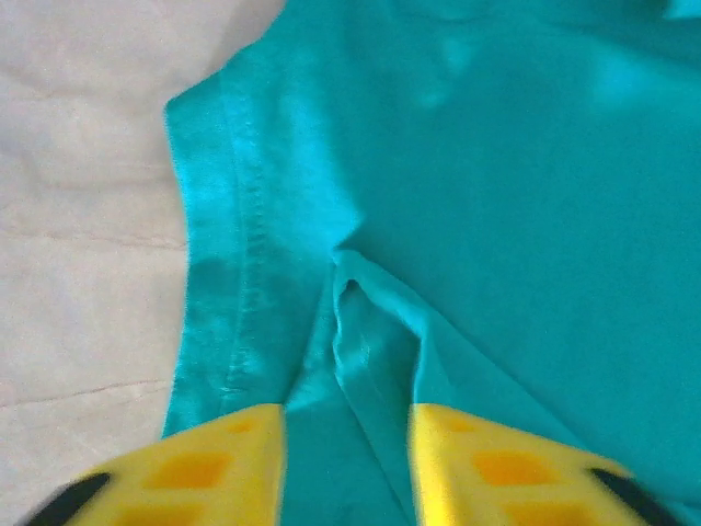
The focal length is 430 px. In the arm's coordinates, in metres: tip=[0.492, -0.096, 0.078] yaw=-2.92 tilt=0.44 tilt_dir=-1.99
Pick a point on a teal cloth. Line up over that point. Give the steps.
Teal cloth: at (441, 194)
Where the gripper would land: (305, 356)
Offset right in the picture ~ 0.047 m
Offset up in the picture ~ 0.052 m
Picture right, in the arm's axes = (cos(yaw), sin(yaw)) = (cos(-2.92), sin(-2.92)) = (-0.976, -0.220)
Picture up, in the arm's axes = (-sin(yaw), cos(yaw)) = (0.220, -0.976)
Move = offset right * picture right + offset up * picture up = 0.047 * (-0.976, -0.220) + 0.052 * (0.220, -0.976) = (-0.034, -0.061) m
Target = tip + move = (0.492, -0.096) + (-0.034, -0.061) = (0.458, -0.157) m
Length of the move = sqrt((-0.034)**2 + (-0.061)**2) = 0.070 m
Already lined up (within 0.02 m)? 0.070 >= 0.02, so no
